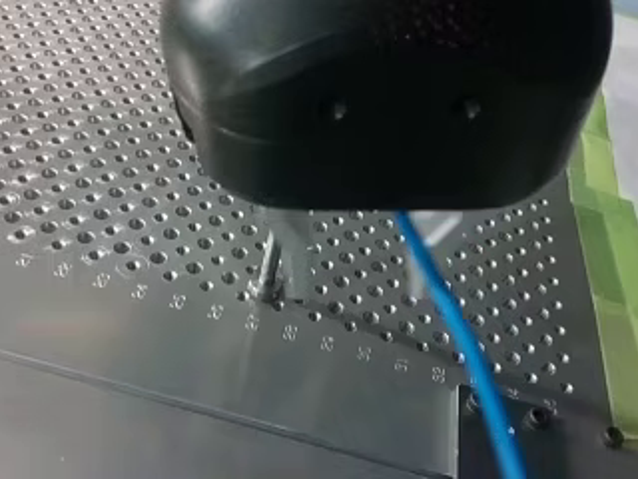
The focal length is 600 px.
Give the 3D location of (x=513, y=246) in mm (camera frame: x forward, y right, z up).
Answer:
(397, 127, -5)

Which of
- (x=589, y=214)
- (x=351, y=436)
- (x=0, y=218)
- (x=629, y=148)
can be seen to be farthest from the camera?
(x=629, y=148)

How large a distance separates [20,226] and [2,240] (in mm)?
13

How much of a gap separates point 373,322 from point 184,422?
117 millimetres

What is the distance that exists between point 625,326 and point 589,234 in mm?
81

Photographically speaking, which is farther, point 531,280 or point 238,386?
point 531,280

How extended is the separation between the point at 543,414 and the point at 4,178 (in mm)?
317

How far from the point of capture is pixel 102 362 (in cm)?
27.6

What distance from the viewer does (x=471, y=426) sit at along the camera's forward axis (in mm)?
288

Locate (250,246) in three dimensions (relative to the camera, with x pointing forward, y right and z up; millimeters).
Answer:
(347, -40, -4)

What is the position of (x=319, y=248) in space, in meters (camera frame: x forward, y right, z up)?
(0.359, 0.001, -0.005)

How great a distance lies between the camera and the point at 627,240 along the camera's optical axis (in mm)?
428

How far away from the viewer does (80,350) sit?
0.279 metres

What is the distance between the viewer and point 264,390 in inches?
11.15

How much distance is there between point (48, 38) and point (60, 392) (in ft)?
0.992

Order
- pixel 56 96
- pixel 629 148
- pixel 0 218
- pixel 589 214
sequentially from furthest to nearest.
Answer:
pixel 629 148
pixel 589 214
pixel 56 96
pixel 0 218

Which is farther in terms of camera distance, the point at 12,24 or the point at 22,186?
the point at 12,24

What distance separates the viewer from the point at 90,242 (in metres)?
0.326

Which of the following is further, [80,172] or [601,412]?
[80,172]

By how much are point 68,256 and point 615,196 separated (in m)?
0.389

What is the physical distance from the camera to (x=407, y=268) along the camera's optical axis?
0.362 m

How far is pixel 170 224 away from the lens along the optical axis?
1.139 ft

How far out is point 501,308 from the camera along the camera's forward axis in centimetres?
35.5
